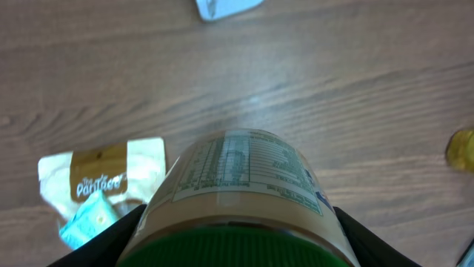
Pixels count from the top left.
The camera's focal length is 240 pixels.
In a 1x2 grid whose cells are indexed by increasing x, which cell contains the small yellow bottle seen at [460, 151], column 1 or column 0? Answer: column 1
Would pulling the green packet seen at [96, 216] toward the small yellow bottle seen at [460, 151] mean dragging it to the left in the image? Answer: no
If this image were spun half a turn, would the gripper appear right of the green packet seen at [96, 216]? Answer: no
